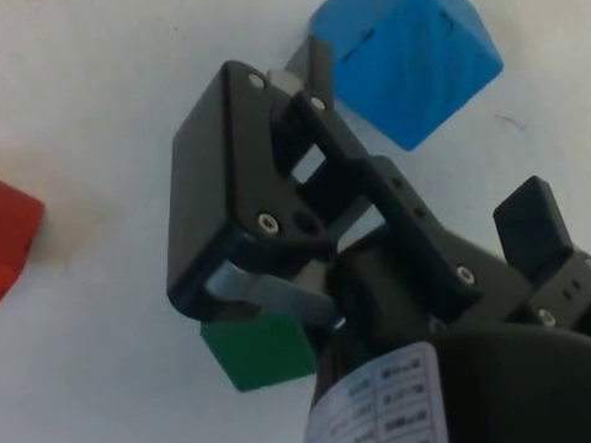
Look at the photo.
**Work out how far the spot at column 158, row 330 is from the spot at column 117, row 308. (in centimetres)**
2.7 cm

**Camera distance of the spot at column 158, row 330? (in centimetres)**
42.0 cm

**What distance is there between the spot at column 287, row 3 and the spot at column 134, row 329? (in centimetres)**
20.7 cm

**How far into the scene is the spot at column 566, row 52, counting from the camera? (in centimetres)**
31.8 cm

**Between the spot at column 287, row 3 and the spot at column 134, row 329, what's closest to the camera?**
the spot at column 287, row 3

**Report the depth value at the spot at column 117, row 308. (in centimetres)**
40.8 cm

**Which one is farther, camera-wise: the spot at column 49, row 373 or the spot at column 94, row 3?**
the spot at column 49, row 373

**How far is the spot at column 94, row 3 from the spot at column 49, row 373? (in centimetres)**
23.1 cm

